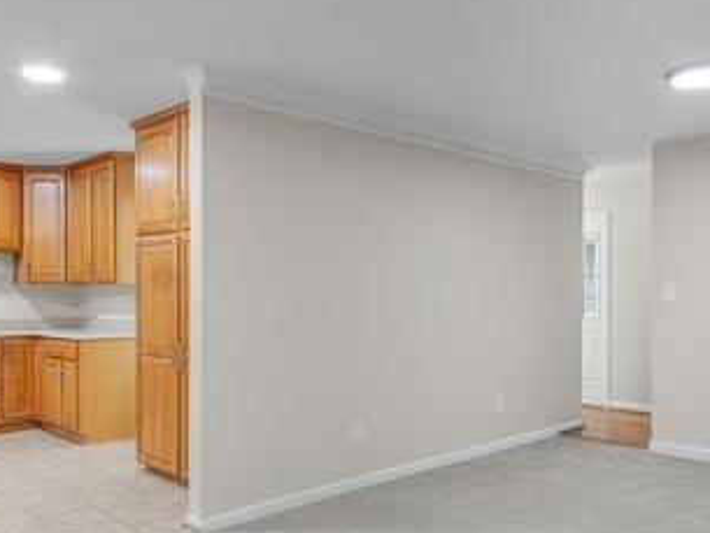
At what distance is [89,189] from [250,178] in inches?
116

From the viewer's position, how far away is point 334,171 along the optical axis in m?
4.49

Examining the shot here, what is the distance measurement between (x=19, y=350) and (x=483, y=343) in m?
4.10

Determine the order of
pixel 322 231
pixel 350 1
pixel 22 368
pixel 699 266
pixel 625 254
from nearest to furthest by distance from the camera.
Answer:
pixel 350 1, pixel 322 231, pixel 699 266, pixel 22 368, pixel 625 254

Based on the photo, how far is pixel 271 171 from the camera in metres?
4.14

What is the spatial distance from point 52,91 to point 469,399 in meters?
3.46

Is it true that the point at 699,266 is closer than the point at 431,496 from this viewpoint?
No

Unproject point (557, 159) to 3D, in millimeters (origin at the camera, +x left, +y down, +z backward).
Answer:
(-1722, -900, -6080)

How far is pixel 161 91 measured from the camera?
4.14m

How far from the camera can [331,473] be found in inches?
173

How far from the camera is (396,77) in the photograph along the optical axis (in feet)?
12.7

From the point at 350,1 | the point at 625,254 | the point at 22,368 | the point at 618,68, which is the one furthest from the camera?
the point at 625,254

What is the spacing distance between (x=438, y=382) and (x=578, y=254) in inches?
84.7

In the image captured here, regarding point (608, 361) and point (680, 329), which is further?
point (608, 361)

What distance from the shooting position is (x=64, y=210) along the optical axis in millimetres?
6651

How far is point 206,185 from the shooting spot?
3.83 meters

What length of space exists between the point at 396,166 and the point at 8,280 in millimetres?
4309

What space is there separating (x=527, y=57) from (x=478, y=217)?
6.87 feet

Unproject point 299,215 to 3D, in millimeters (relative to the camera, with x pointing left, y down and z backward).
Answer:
(326, -298, -4290)

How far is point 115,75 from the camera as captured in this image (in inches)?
151

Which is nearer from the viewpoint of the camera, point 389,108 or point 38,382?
point 389,108

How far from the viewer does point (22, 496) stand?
173 inches

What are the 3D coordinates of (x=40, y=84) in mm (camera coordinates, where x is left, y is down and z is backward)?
(1717, -989, -4047)
